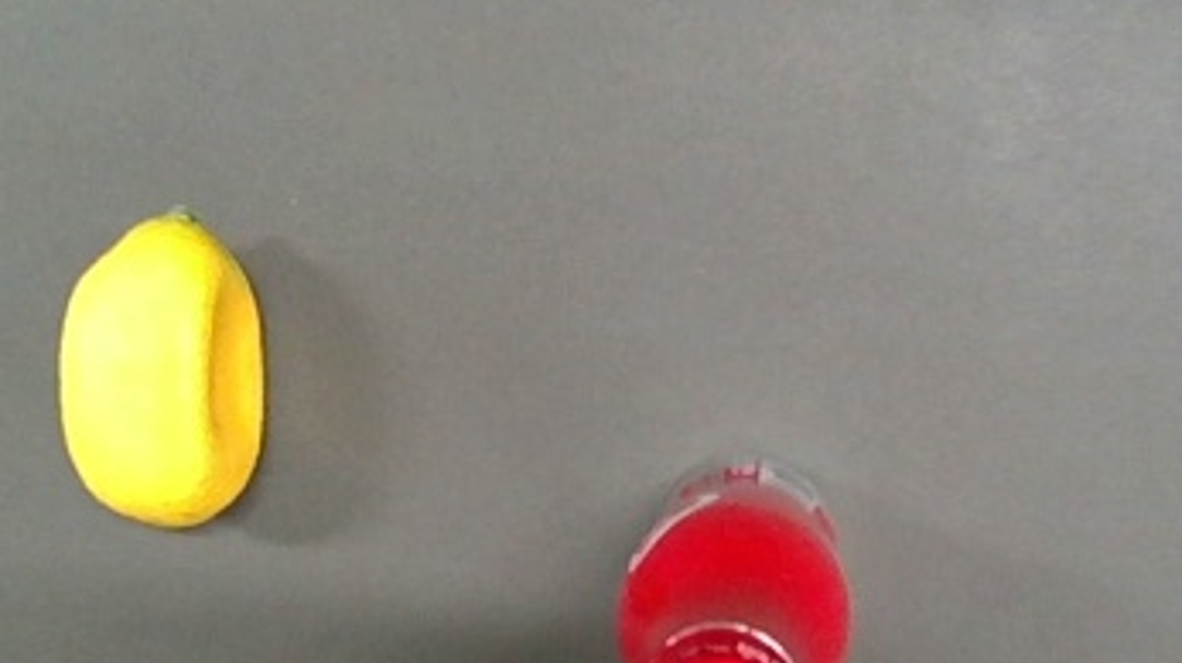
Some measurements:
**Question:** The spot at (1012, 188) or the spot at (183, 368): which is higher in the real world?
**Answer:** It's the spot at (183, 368).

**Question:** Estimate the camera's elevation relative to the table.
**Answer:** It's 38.6 centimeters up.

